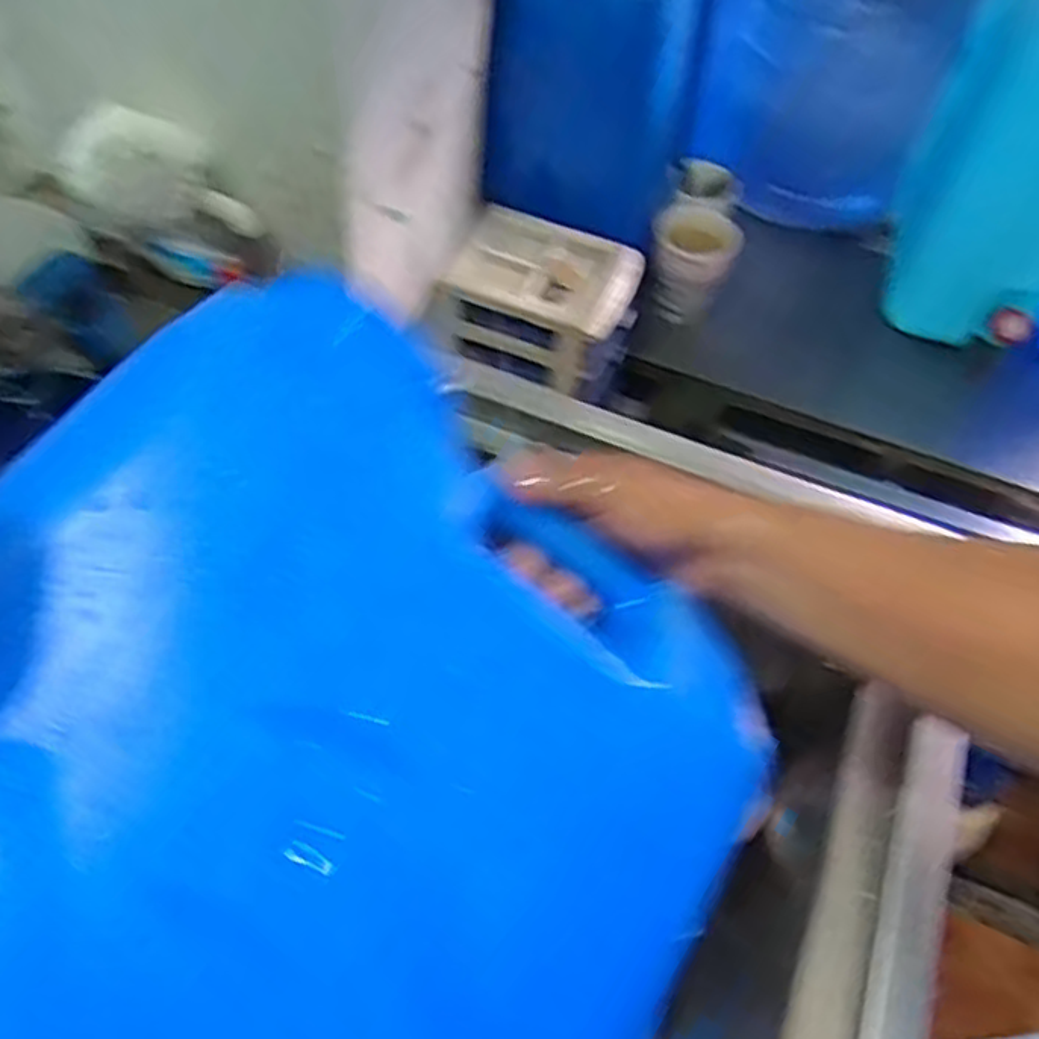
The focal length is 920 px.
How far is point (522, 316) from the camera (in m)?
0.870
